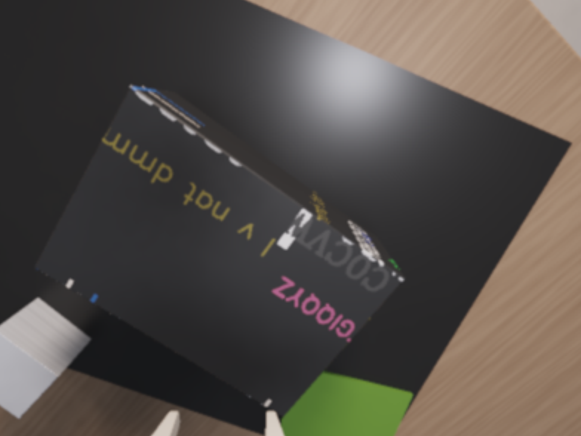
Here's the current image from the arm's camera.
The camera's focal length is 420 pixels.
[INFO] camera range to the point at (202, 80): 9.5 inches
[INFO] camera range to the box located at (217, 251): 7.6 inches
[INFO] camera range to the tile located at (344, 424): 11.5 inches
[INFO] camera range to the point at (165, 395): 11.4 inches
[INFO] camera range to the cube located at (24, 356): 9.2 inches
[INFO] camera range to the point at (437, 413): 11.7 inches
